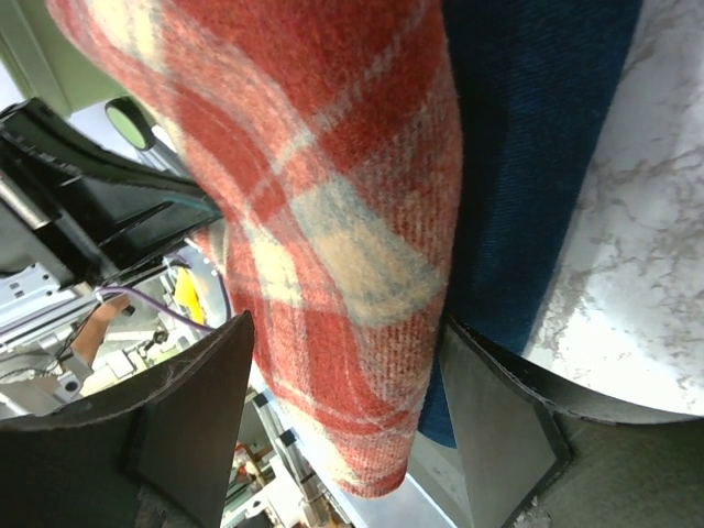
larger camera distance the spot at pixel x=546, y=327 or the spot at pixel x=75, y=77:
the spot at pixel x=75, y=77
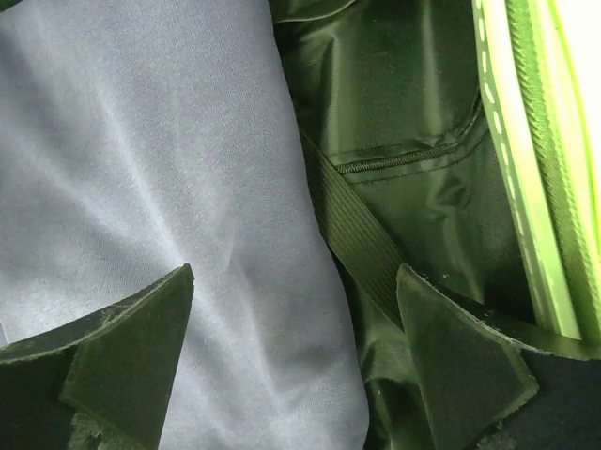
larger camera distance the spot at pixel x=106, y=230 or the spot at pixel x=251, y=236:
the spot at pixel x=106, y=230
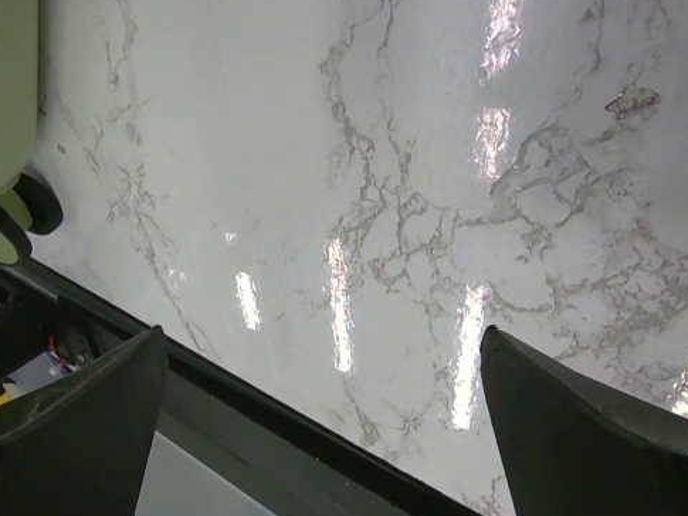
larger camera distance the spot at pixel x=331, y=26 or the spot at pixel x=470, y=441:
the spot at pixel x=470, y=441
